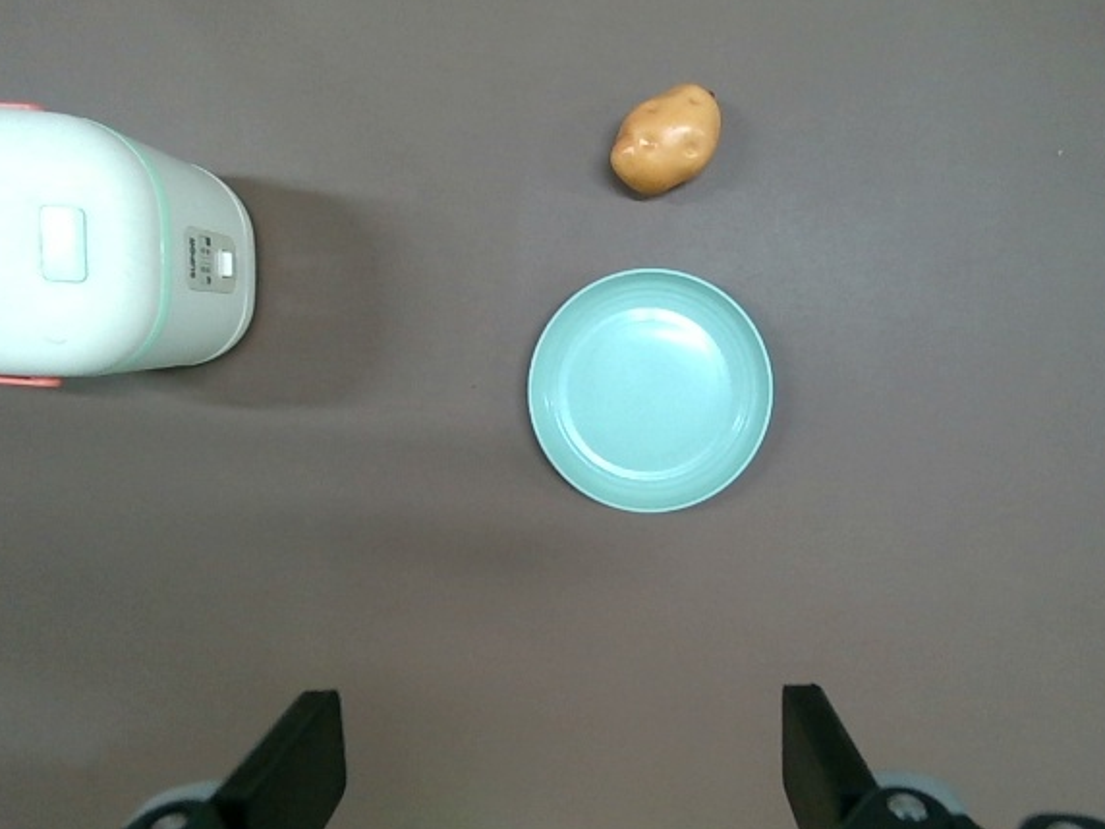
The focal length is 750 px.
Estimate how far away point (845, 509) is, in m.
0.638
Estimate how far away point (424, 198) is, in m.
0.612
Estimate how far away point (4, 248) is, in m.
0.439
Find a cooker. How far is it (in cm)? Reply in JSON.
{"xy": [99, 242], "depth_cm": 44.4}
